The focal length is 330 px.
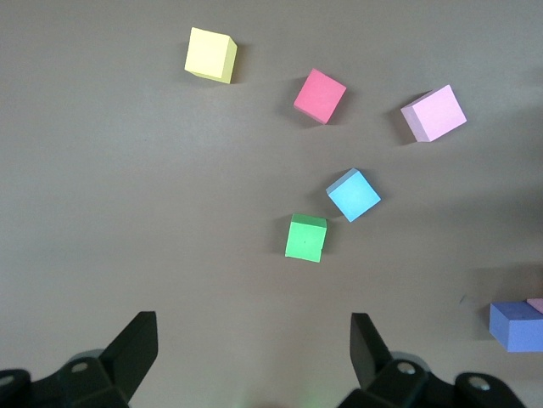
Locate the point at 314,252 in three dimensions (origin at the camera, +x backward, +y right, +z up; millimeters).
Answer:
(-549, 67, -74)

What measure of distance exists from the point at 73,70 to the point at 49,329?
1.761ft

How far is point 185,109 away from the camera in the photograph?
1.907 ft

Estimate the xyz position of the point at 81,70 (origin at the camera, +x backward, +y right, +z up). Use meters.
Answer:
(-0.583, -0.344, 0.246)

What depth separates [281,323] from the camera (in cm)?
65.0

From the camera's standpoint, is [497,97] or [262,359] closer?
[497,97]

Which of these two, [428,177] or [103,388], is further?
[428,177]

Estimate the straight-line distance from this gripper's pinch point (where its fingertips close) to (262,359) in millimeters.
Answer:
565

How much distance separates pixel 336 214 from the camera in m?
0.595

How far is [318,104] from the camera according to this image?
502 mm

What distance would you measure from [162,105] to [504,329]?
0.713m

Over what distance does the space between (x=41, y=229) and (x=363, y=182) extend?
629 mm

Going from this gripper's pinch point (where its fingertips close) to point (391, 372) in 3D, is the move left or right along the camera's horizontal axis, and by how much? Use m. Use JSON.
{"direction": "right", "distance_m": 0.048}

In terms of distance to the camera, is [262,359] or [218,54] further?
[262,359]

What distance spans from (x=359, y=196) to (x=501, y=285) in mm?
328

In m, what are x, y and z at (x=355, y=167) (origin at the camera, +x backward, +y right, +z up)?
(-0.575, 0.143, 0.069)

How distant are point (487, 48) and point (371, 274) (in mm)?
419

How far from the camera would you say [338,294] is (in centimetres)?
62.7

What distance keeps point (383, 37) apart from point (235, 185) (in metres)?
0.349

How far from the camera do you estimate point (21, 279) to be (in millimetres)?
684

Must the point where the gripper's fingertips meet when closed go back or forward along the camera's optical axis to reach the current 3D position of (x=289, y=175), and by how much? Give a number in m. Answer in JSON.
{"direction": "forward", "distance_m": 0.424}

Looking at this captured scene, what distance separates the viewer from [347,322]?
637 mm

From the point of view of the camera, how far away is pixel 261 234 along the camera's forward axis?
0.616 m

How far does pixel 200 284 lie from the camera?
2.128 feet

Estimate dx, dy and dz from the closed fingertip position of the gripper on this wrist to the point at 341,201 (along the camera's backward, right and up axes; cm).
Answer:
(-36.5, 11.9, 7.2)

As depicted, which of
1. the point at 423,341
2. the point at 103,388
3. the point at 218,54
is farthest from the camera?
the point at 423,341

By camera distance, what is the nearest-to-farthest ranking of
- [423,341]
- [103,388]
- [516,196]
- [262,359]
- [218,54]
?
[103,388] → [218,54] → [516,196] → [423,341] → [262,359]
